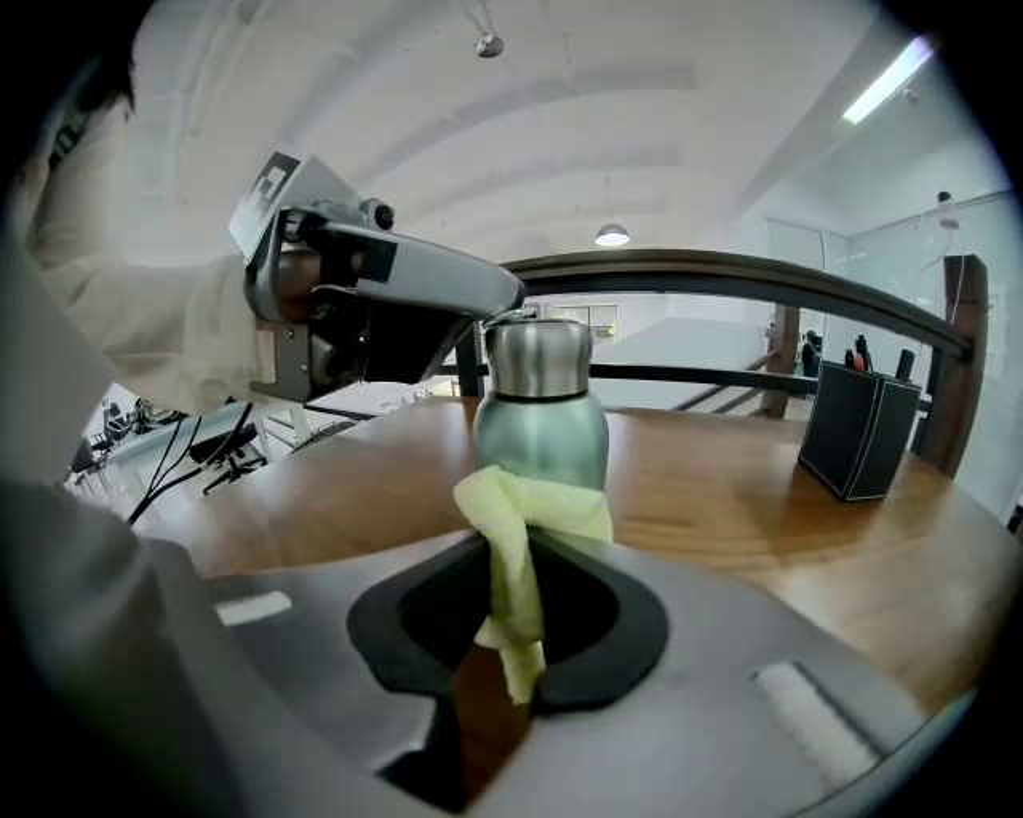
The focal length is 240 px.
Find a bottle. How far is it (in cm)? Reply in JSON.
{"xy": [541, 424], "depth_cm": 10.6}
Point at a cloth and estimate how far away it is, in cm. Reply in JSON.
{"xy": [499, 500], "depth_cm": 9.0}
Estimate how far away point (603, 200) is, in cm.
377.7
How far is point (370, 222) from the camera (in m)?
0.13
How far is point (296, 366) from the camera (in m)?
0.13
